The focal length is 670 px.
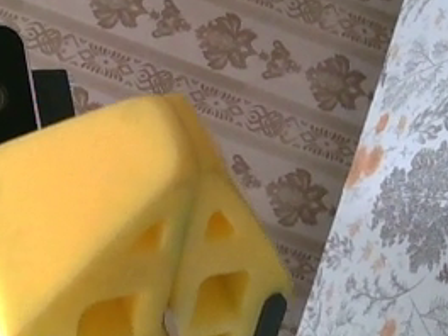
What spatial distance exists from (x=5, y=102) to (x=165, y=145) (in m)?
0.097

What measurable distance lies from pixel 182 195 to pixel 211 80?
2.237 ft

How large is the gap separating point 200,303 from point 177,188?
0.026 meters

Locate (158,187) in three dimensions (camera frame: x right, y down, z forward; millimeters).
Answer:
(-9, 3, 89)

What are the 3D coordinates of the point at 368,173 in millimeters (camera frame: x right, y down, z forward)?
(134, 5, 642)

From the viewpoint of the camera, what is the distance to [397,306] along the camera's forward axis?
1.659 ft

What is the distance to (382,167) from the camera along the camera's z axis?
0.622 m

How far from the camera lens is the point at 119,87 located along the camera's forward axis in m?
0.745

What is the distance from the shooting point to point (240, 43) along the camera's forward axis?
771 millimetres

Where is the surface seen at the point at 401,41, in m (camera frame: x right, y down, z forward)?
(0.176, -0.127, 0.680)

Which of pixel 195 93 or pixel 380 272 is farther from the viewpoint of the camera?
pixel 195 93

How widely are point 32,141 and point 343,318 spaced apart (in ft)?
1.714

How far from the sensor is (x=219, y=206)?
9.6cm

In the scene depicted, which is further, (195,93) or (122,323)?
(195,93)

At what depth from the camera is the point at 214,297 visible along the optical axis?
0.109 metres

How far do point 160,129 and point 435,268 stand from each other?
0.418m

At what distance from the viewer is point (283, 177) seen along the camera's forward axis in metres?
0.776

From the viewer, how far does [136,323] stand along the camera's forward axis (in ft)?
0.324

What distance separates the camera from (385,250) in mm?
558

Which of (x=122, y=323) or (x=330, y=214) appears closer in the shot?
(x=122, y=323)

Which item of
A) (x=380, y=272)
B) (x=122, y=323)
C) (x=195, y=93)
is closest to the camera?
(x=122, y=323)

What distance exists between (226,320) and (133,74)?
0.660 metres

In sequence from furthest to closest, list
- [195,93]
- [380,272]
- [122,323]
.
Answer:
[195,93], [380,272], [122,323]
